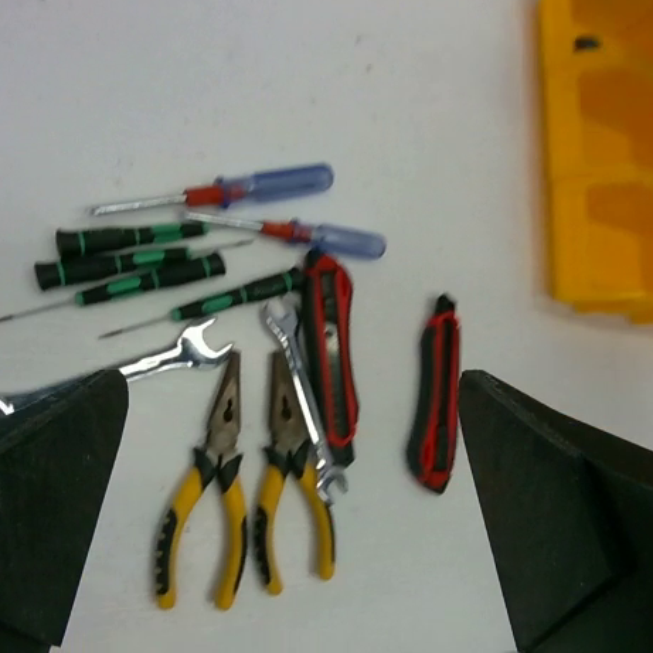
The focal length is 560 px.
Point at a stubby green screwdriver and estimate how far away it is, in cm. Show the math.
Position in the image: (275, 285)
Edges: (108, 338), (303, 276)
Apparent size = √((303 − 108)² + (338 − 276)²) = 205 px
True size ≈ 14.0 cm
Depth = focal length × true size / apparent size = 560 × 14.0 / 205 = 38.2 cm
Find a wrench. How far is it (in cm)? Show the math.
Position in the image: (282, 323)
Edges: (279, 313), (332, 484)
Apparent size = √((332 − 279)² + (484 − 313)²) = 179 px
True size ≈ 12.8 cm
Depth = focal length × true size / apparent size = 560 × 12.8 / 179 = 40.0 cm
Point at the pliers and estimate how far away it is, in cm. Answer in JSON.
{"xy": [218, 461], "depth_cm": 36.0}
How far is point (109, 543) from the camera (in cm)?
33.0
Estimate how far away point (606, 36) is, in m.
0.642
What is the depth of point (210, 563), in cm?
35.3
